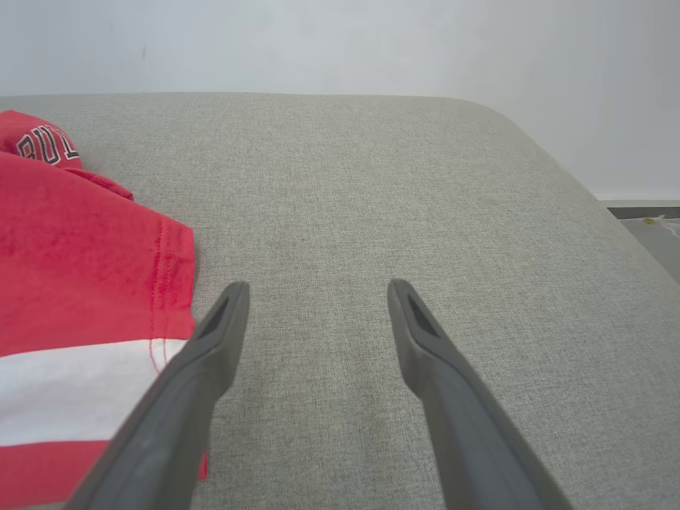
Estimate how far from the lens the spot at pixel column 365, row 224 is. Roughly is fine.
24 cm
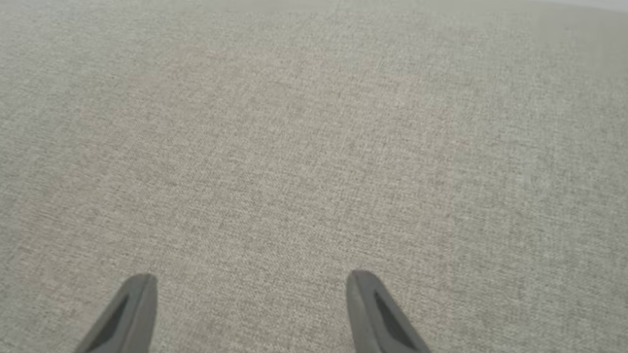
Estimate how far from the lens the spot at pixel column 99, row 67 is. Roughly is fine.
25 cm
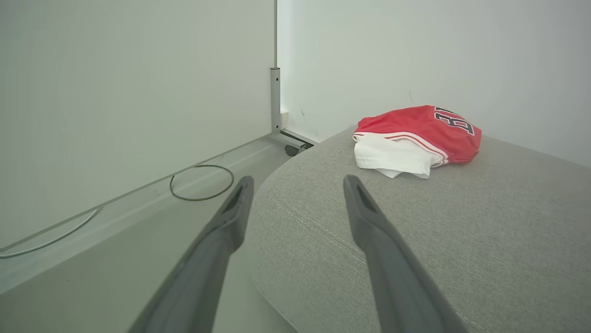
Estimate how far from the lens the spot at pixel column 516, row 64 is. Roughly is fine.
53 cm
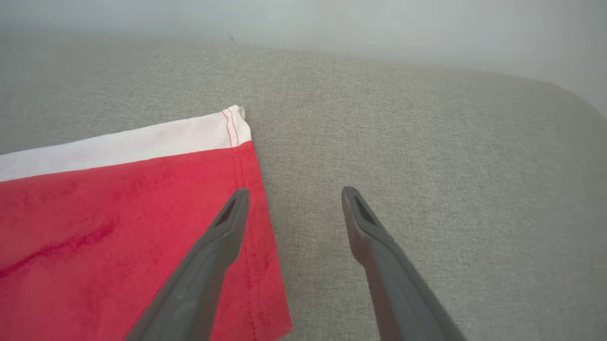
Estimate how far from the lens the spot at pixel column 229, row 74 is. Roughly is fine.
22 cm
